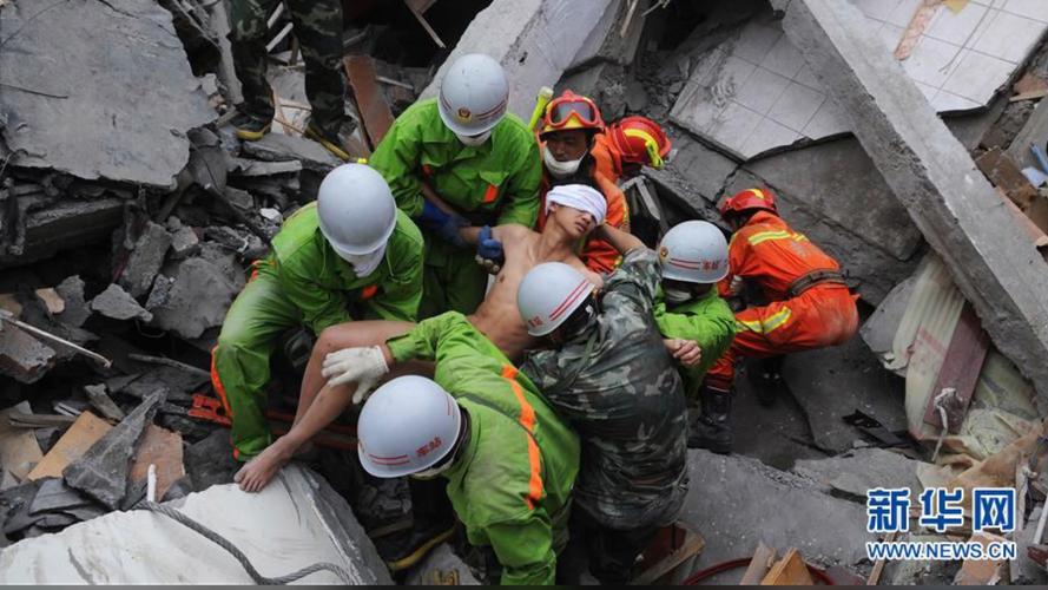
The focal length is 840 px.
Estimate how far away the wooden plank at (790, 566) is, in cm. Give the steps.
Edges: (760, 583), (814, 583)
True size ≈ 23.9 cm
Size in pixels = 814 − 760 = 54 px
Depth = focal length × true size / size in pixels = 840 × 23.9 / 54 = 371.8 cm
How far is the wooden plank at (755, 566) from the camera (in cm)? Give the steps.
Edges: (763, 542), (742, 584)
True size ≈ 21.8 cm
Size in pixels = √((763 − 742)² + (584 − 542)²) = 47 px
Depth = focal length × true size / size in pixels = 840 × 21.8 / 47 = 389.6 cm
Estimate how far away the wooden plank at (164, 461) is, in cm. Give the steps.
Edges: (182, 437), (157, 498)
True size ≈ 31.0 cm
Size in pixels = √((182 − 157)² + (498 − 437)²) = 66 px
Depth = focal length × true size / size in pixels = 840 × 31.0 / 66 = 394.5 cm
